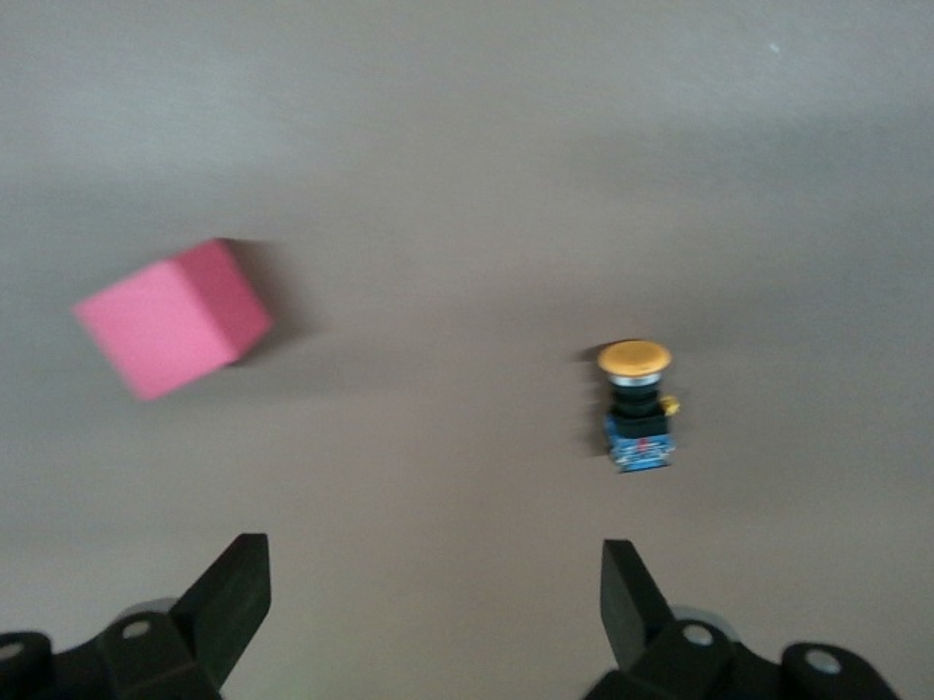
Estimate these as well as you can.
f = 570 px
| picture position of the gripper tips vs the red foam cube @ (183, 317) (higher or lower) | lower |
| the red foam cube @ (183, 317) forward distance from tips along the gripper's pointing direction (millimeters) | 124 |
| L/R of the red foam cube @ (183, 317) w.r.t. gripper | left |
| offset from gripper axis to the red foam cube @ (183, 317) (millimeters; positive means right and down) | (-135, -71) |
